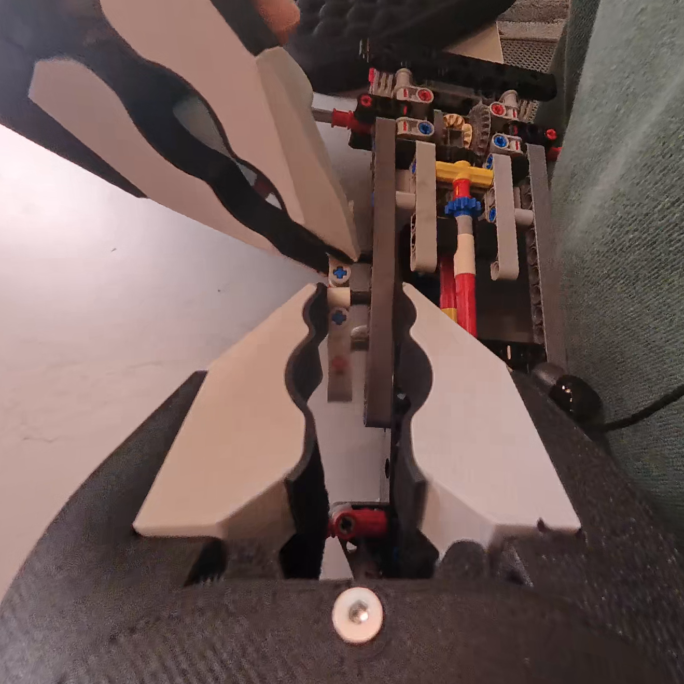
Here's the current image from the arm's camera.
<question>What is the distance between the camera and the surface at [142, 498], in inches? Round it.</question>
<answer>3in</answer>
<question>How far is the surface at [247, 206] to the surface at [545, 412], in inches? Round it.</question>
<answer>4in</answer>
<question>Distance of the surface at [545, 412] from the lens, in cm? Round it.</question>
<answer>8cm</answer>
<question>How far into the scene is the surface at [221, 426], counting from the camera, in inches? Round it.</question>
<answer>3in</answer>
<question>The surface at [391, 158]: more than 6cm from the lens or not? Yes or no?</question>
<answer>Yes</answer>
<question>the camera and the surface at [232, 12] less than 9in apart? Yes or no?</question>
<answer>Yes</answer>
